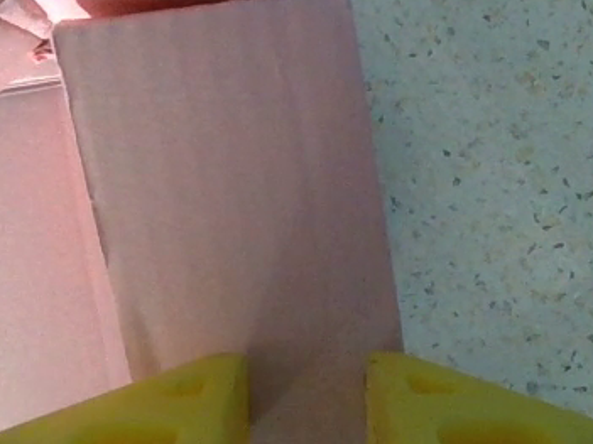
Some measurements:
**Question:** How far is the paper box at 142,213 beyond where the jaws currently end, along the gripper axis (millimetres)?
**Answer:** 5 millimetres

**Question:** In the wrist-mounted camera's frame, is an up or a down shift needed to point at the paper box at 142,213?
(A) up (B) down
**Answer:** A

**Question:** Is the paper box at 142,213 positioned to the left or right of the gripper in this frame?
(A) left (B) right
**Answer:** A

